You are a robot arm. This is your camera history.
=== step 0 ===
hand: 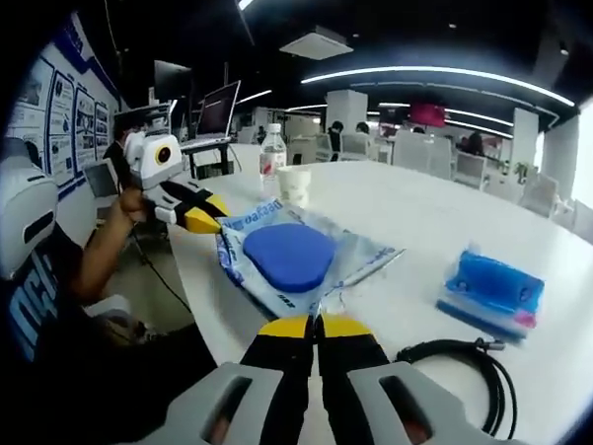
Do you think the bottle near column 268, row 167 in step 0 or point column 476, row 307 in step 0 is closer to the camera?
That's point column 476, row 307 in step 0.
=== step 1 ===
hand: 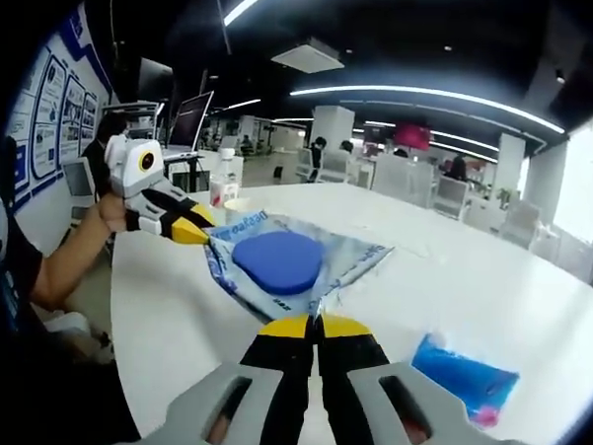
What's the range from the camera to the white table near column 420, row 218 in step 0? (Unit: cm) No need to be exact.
It's 41 cm away.
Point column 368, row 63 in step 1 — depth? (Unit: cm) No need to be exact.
About 273 cm.
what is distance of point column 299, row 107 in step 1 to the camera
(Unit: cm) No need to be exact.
Somewhere near 487 cm.
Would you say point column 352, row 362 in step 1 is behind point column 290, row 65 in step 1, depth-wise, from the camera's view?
No.
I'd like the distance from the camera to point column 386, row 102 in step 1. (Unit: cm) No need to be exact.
I'd say 409 cm.
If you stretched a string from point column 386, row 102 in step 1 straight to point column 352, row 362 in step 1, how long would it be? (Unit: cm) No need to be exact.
~542 cm
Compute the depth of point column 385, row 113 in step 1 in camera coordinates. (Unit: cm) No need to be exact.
About 430 cm from the camera.
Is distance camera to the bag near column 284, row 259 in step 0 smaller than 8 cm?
No.
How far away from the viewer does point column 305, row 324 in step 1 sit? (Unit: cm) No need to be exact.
Approximately 10 cm.
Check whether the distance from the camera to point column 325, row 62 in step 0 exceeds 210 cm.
Yes.
